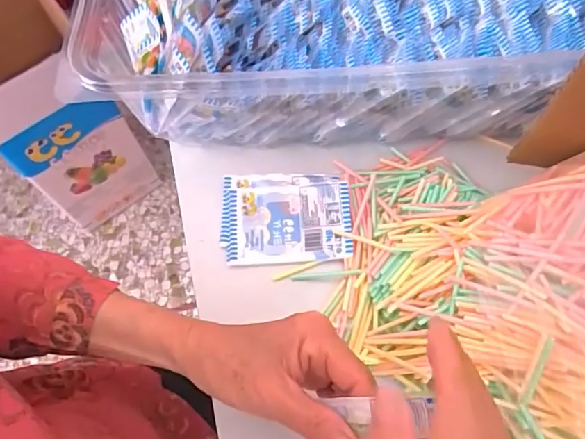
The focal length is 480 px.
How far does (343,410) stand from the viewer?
0.859ft

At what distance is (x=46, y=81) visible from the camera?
73.5 centimetres

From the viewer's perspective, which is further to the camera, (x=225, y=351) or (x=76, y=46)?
(x=76, y=46)

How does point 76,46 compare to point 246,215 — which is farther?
point 246,215

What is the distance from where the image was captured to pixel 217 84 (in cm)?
33.5

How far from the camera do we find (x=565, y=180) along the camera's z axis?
1.075 ft

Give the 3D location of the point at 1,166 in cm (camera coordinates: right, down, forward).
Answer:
(-75.9, -13.9, 124.4)

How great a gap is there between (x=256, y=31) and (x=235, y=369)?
30.4 centimetres

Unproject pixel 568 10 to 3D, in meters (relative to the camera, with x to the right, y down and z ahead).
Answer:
(0.229, -0.173, 0.395)

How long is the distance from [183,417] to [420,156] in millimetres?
332

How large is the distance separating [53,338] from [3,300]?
0.04m

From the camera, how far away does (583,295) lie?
29.8 centimetres

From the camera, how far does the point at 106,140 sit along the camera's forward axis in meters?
0.96

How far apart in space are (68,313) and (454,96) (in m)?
0.33

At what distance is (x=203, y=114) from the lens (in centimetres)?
40.4

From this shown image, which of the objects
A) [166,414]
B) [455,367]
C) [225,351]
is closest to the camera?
[455,367]

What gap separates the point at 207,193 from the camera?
43.3cm

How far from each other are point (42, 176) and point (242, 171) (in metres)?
0.64

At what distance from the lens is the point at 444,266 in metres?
0.36

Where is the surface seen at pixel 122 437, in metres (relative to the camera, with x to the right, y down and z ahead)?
(-0.130, 0.168, 0.366)

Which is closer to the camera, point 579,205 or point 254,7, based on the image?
point 579,205

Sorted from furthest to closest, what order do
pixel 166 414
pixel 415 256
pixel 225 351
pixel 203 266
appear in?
pixel 166 414, pixel 203 266, pixel 415 256, pixel 225 351

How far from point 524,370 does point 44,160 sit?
0.86 m
